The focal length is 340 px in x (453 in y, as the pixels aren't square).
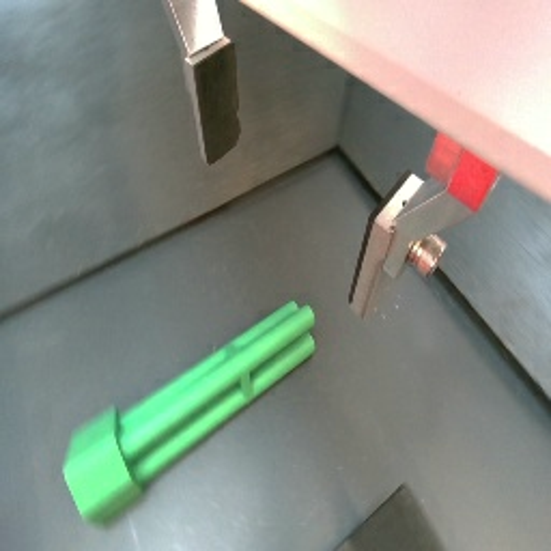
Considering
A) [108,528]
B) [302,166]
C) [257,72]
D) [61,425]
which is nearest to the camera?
[108,528]

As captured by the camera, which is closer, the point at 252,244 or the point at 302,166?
the point at 252,244

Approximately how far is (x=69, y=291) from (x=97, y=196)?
2.32 inches

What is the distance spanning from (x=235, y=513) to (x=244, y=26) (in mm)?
272

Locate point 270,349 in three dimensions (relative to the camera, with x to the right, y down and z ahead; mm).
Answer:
(1, 34, 205)

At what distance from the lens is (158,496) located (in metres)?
0.194

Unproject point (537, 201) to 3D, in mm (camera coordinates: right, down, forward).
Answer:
(184, -38, 228)

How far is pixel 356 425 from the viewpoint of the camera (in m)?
0.215

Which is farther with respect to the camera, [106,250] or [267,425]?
[106,250]

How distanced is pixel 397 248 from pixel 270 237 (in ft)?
0.600

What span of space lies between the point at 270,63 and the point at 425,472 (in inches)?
10.30

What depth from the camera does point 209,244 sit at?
28.0cm

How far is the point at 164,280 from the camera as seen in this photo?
262 mm

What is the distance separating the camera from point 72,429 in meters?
0.210

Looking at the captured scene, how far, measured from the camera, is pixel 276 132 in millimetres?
301

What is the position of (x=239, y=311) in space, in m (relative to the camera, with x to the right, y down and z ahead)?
(-0.022, 0.020, 0.252)

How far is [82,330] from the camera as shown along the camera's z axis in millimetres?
242

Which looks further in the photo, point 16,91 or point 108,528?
point 16,91

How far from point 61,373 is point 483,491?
0.902ft

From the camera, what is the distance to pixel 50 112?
0.234 metres

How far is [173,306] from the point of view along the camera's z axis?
0.827 ft

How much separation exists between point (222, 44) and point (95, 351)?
0.613ft

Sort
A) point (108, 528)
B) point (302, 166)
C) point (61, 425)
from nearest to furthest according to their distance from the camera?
point (108, 528)
point (61, 425)
point (302, 166)
